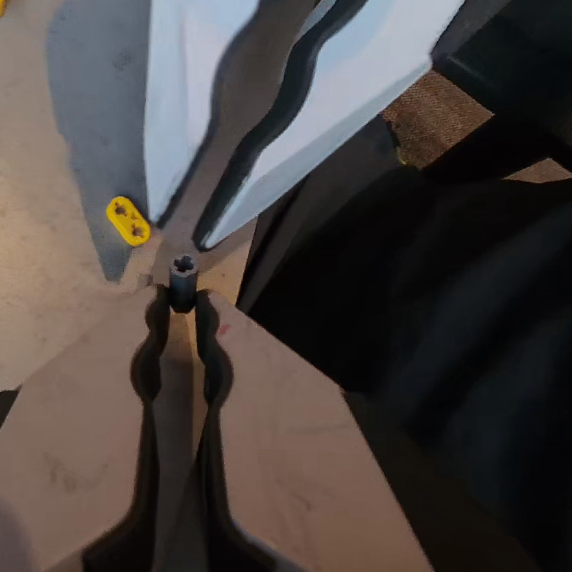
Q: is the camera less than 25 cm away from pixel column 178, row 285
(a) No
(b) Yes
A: b
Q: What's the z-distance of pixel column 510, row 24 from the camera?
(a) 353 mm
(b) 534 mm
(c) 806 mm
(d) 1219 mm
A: a
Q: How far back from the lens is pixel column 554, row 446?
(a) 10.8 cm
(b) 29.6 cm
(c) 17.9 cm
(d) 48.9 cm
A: c
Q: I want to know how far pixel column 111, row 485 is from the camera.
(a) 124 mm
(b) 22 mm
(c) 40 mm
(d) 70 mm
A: d
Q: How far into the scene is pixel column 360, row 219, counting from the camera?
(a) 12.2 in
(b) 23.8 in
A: a
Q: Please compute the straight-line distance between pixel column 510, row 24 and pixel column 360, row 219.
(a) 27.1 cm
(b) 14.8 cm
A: b
